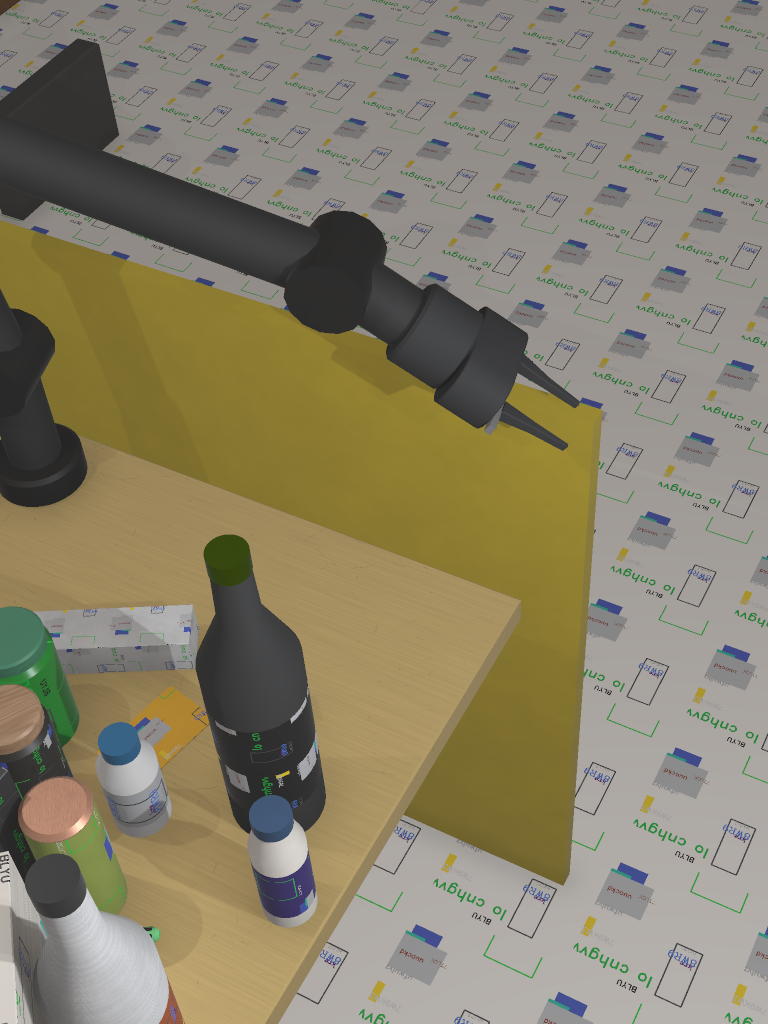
[INFO] camera depth of the can at pixel column 75, row 834 (centimeters): 100.7
[INFO] camera depth of the bottle at pixel column 257, row 693 (centimeters): 100.2
[INFO] camera depth of pixel column 79, row 693 (centimeters): 124.8
[INFO] camera depth of pixel column 548, row 662 (centimeters): 156.0
